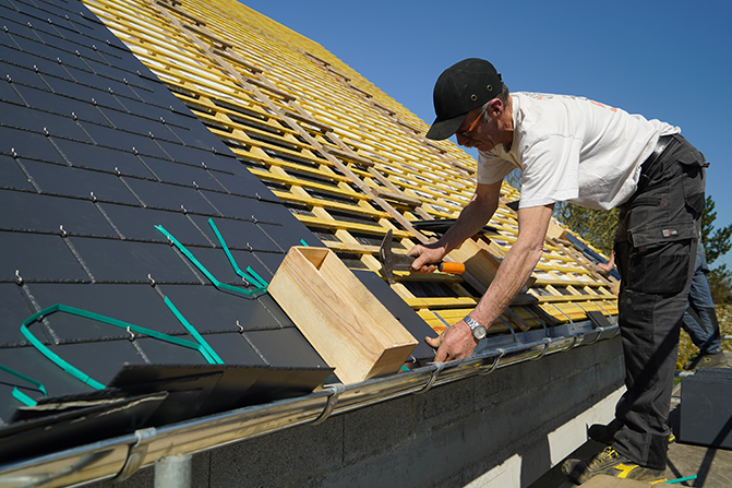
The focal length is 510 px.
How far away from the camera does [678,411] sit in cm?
489

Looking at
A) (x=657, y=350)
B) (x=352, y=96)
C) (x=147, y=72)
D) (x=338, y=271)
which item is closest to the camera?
(x=338, y=271)

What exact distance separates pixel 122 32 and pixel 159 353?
128 inches

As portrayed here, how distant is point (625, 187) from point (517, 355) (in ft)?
3.61

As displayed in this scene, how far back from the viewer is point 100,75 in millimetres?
2779

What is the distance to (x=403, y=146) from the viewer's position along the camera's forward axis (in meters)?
5.84

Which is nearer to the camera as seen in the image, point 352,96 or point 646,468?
point 646,468

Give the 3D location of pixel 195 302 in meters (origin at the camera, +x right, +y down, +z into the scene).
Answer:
(-0.55, 0.19, 1.67)

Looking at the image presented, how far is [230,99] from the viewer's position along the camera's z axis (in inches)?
148

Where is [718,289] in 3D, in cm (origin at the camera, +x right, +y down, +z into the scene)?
(1178, 153, 1700)

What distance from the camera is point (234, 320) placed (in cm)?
168

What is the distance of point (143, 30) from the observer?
4.20 meters

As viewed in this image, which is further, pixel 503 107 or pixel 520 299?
pixel 520 299

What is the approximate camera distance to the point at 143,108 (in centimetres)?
271

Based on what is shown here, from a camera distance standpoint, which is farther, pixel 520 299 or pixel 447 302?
pixel 520 299

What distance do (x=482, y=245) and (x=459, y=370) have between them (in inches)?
47.1

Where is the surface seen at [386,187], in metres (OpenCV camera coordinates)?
(0.15, -0.42, 3.80)

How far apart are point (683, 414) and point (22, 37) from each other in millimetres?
4981

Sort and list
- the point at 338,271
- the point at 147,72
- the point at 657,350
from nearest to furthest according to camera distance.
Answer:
the point at 338,271 < the point at 657,350 < the point at 147,72

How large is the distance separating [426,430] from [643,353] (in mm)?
1285

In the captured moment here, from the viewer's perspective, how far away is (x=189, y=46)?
4.50 meters

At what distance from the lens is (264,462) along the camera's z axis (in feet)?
5.39

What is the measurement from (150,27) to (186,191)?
2.89 meters
